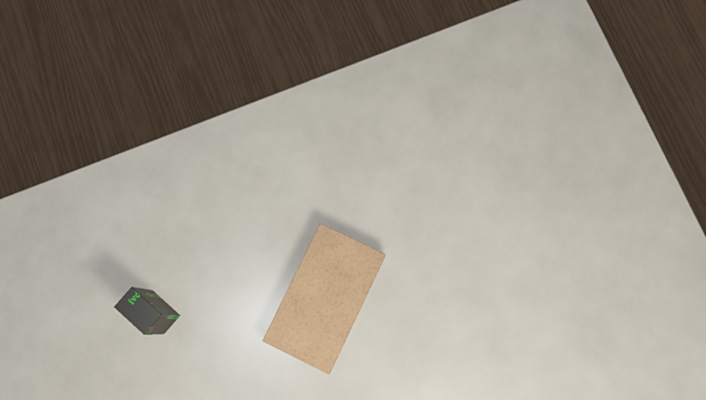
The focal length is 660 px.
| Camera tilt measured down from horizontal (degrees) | 79 degrees |
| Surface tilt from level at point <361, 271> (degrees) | 0 degrees |
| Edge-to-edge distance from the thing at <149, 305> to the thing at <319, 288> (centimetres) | 10.6 centimeters |
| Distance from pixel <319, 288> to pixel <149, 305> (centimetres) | 18.7 centimeters |
